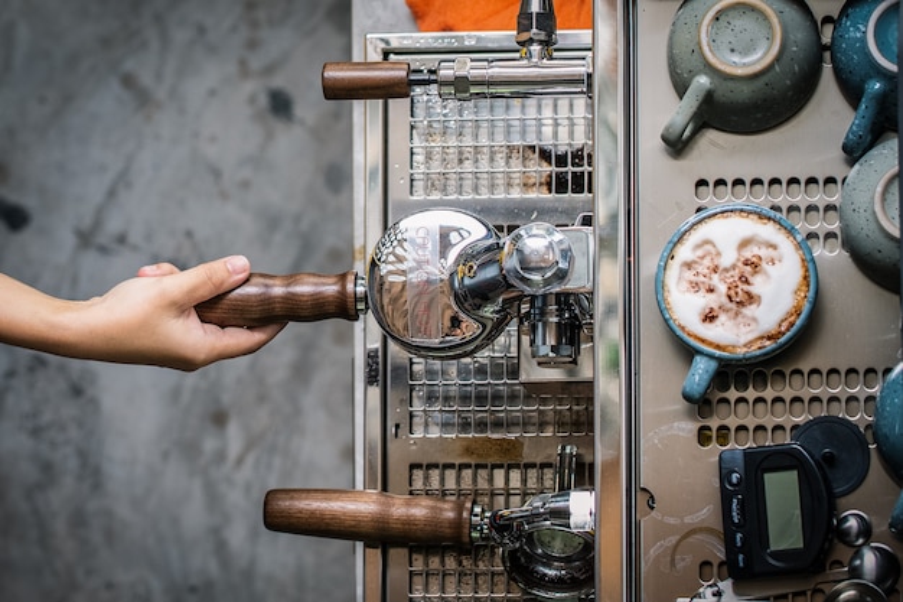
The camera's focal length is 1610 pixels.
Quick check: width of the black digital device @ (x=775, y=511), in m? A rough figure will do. About 0.06 meters.
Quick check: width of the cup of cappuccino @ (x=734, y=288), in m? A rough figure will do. About 0.09 meters.
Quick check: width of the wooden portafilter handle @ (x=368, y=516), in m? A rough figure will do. About 0.03 meters.
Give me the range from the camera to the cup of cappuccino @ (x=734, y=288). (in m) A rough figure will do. About 0.94 meters.
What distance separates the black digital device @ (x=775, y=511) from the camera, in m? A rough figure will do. About 0.92 meters.
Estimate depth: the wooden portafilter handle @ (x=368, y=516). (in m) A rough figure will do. About 1.03 meters.
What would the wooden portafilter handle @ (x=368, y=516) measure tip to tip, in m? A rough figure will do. About 0.13 meters.
